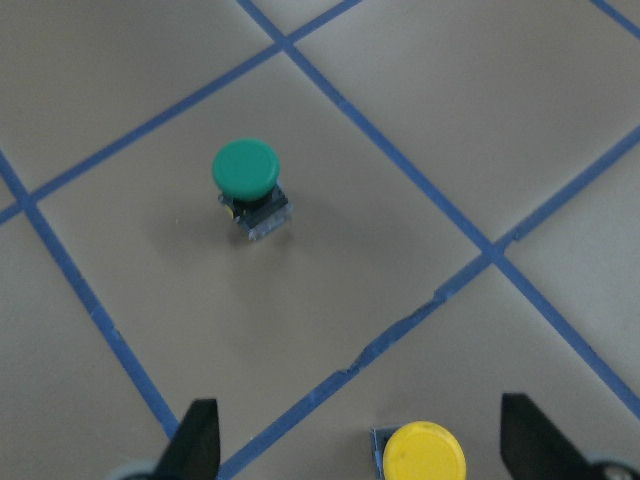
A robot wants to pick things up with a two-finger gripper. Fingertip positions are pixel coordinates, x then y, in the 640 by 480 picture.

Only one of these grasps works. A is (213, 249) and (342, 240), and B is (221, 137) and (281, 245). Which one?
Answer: B

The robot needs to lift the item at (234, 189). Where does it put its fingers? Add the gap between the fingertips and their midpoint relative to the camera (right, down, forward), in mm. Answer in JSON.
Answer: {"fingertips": [[206, 205], [299, 173]], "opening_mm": 61, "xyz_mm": [-43, -32, 292]}

